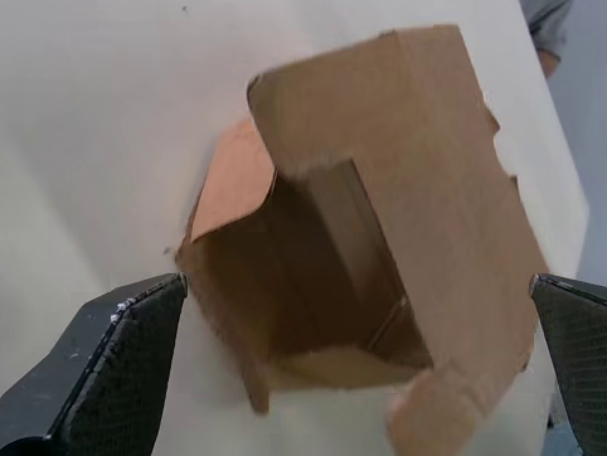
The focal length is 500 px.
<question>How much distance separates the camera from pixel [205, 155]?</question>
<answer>Depth: 5.9 inches.</answer>
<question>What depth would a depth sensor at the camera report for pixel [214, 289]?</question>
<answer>About 5.5 inches.</answer>
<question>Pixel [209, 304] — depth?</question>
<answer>5.5 inches or so.</answer>
